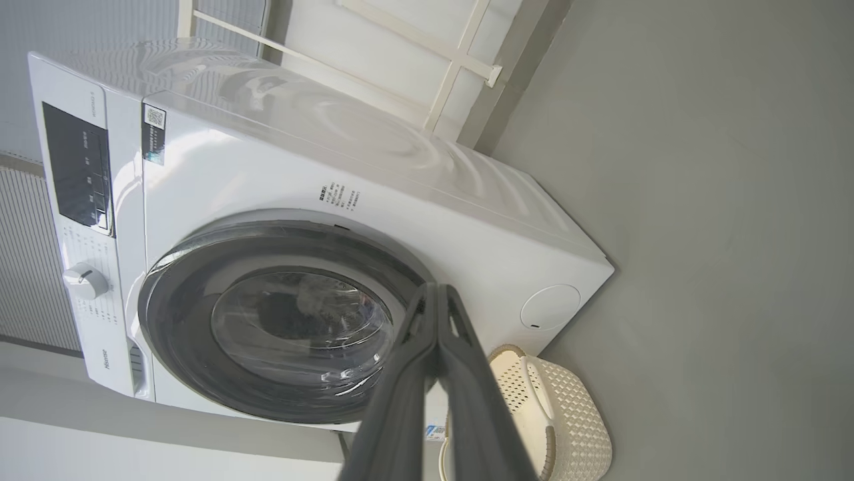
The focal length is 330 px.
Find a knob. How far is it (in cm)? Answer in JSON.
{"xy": [84, 281], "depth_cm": 42.2}
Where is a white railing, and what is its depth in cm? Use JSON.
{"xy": [458, 55], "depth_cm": 101.9}
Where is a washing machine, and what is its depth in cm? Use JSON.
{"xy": [265, 209], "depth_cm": 40.5}
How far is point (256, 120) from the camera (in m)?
0.395
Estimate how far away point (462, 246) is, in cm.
46.0
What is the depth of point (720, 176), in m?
0.422
